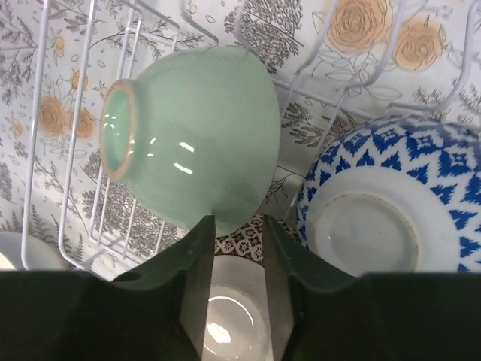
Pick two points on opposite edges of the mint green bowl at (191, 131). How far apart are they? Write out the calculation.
Real size: about 9.7 cm
Edge pixels: (101, 141), (279, 141)
Apparent size = 279 - 101 = 178 px
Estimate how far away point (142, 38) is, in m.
0.241
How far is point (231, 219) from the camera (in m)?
0.158
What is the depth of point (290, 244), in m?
0.103
